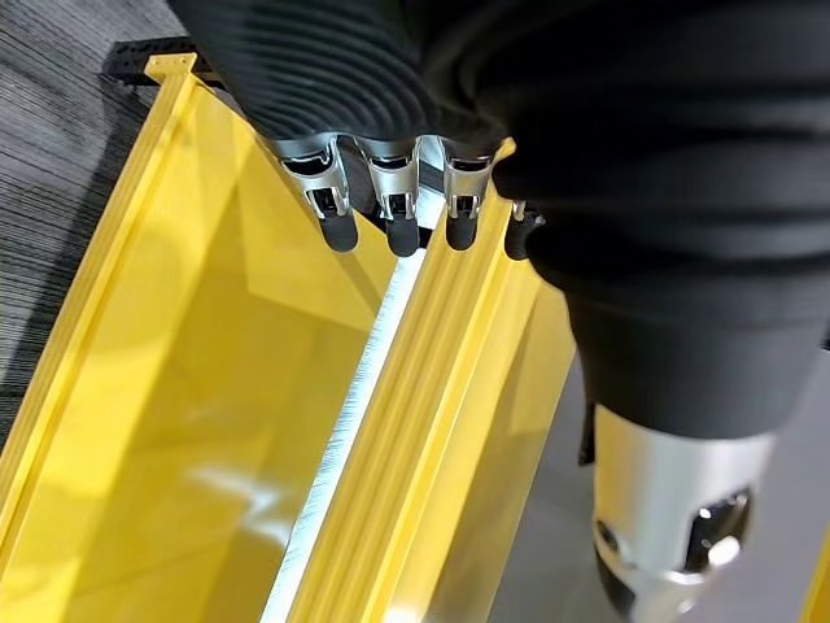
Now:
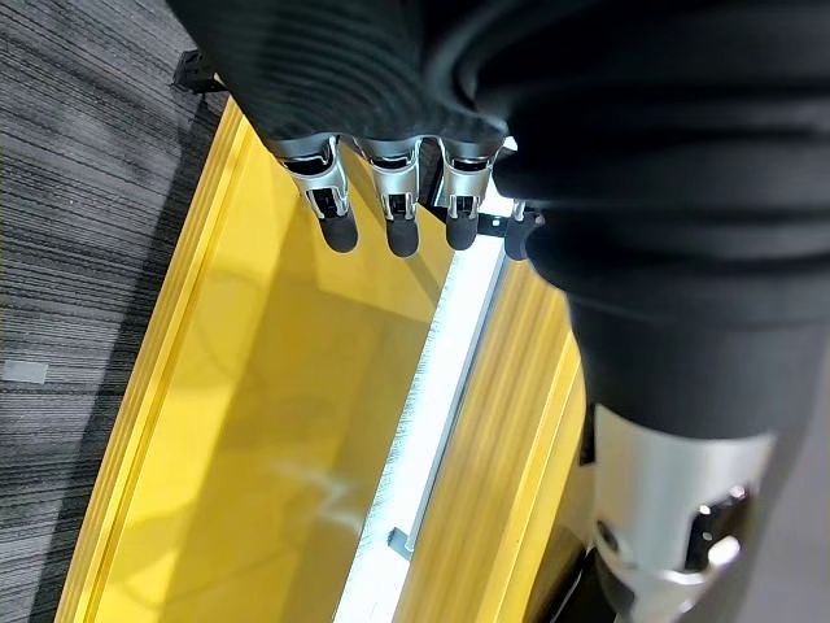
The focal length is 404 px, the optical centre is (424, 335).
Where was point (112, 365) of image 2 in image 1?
[15, 364]
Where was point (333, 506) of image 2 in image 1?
[258, 517]
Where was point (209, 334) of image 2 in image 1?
[123, 332]
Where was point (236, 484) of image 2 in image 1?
[149, 492]
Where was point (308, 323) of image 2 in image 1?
[235, 325]
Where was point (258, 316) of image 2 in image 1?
[180, 315]
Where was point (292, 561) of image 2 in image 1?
[211, 573]
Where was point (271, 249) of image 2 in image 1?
[197, 248]
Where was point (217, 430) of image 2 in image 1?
[129, 433]
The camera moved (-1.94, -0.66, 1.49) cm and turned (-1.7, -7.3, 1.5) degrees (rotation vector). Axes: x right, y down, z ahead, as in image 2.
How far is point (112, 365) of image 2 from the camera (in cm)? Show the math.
Same point in image 1: (15, 364)
Lens distortion: small
With the camera's turn undone = (15, 364) rotated by (1.7, 7.3, -1.5) degrees = (109, 358)
Parallax in y = 358 - 365 = -7 px, too small to triangulate
Depth ~ 48.5 cm
